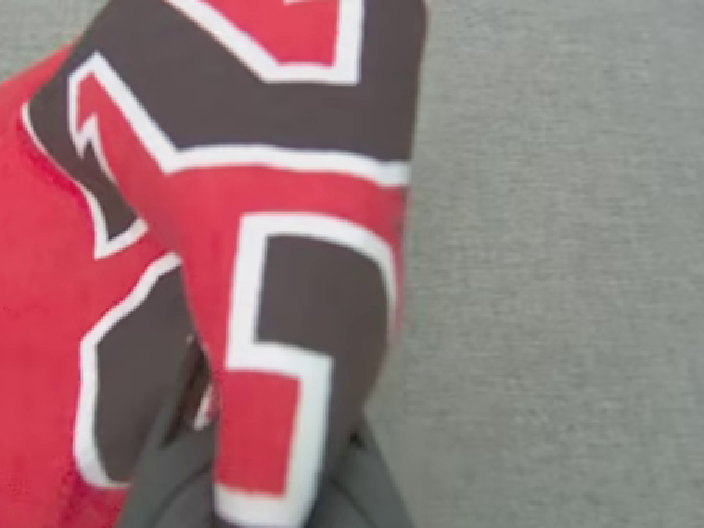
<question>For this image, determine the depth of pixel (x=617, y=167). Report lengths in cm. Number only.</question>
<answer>25.5</answer>
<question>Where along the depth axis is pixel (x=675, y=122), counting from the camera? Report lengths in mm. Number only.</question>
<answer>269</answer>
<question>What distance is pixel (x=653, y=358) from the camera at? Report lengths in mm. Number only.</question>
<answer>228</answer>
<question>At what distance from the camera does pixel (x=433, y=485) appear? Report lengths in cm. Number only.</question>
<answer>19.9</answer>
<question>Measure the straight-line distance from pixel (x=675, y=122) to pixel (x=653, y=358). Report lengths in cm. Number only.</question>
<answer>8.7</answer>
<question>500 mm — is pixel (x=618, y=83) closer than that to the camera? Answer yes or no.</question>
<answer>Yes.</answer>
